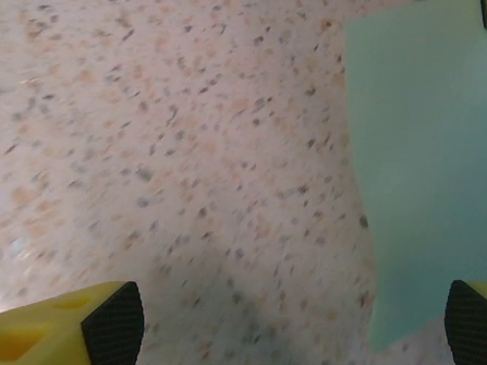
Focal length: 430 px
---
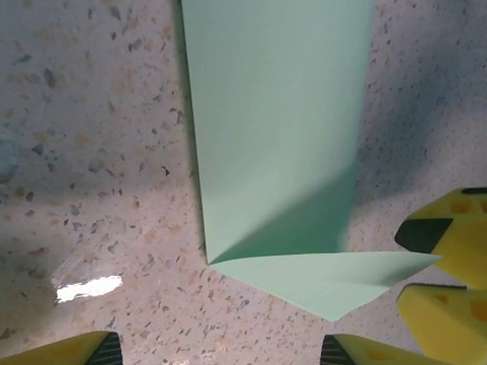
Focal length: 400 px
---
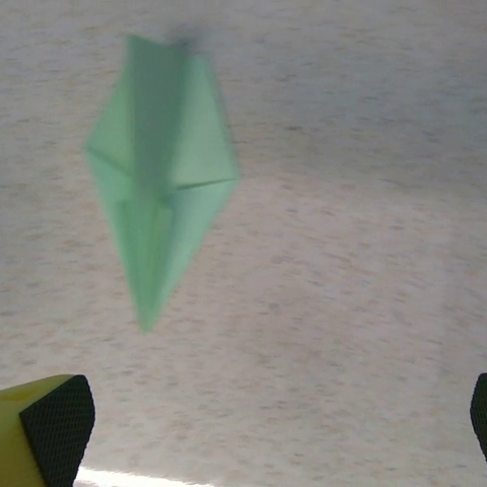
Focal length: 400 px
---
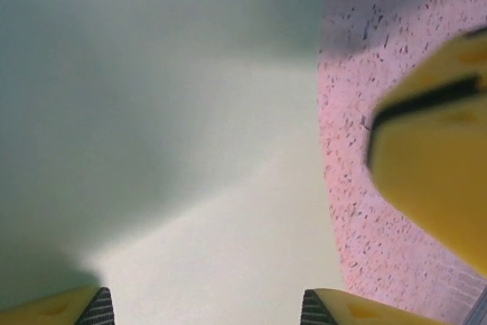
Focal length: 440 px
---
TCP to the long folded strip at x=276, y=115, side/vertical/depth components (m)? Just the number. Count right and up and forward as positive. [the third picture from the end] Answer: (0.019, 0.038, 0.070)
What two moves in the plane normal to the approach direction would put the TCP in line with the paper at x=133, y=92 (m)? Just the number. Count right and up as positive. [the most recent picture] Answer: (-0.014, 0.044)
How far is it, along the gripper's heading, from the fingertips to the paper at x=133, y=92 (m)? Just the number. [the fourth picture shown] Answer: 0.013
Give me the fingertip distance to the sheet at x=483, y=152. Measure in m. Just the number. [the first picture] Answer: 0.096
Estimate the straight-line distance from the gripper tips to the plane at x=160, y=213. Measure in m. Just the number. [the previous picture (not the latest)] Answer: 0.218
